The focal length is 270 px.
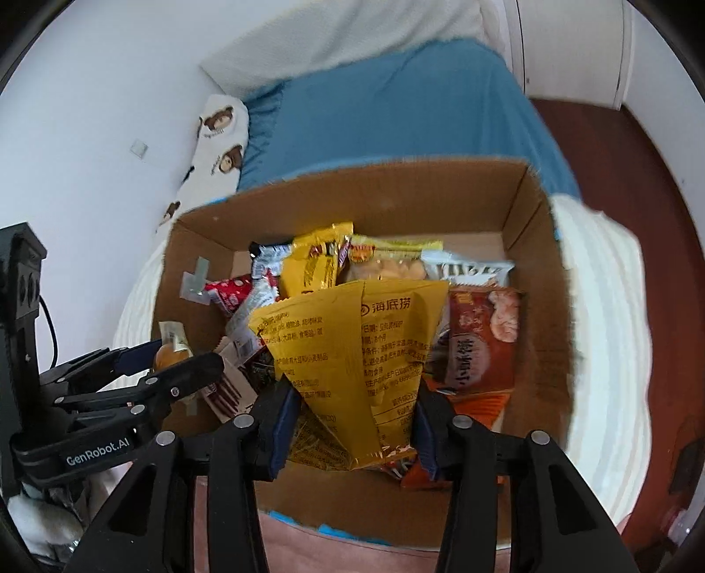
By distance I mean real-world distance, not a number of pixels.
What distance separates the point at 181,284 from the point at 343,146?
0.789m

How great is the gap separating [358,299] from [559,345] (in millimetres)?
135

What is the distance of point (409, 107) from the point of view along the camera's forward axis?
0.788 metres

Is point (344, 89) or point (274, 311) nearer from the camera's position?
point (274, 311)

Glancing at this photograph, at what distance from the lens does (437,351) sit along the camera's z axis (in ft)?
0.675

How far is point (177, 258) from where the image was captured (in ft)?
0.836

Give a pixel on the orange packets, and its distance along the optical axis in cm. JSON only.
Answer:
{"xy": [480, 347], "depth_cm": 19.0}

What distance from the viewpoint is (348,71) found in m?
0.967

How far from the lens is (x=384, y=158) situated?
77.1cm

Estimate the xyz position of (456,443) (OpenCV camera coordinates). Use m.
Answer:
(0.032, 0.043, 0.068)

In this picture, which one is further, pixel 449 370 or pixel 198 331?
pixel 198 331

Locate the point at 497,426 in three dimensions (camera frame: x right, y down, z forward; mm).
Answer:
(130, 114, 195)

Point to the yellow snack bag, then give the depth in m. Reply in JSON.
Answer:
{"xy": [352, 347], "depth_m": 0.085}

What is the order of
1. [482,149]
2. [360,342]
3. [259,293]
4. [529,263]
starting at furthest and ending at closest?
[482,149] > [259,293] > [529,263] > [360,342]

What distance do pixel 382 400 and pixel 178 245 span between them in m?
0.274

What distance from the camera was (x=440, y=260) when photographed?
221 mm

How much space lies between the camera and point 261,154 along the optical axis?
989 mm

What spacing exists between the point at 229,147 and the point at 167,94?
521 millimetres

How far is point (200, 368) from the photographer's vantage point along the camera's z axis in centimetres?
12.0
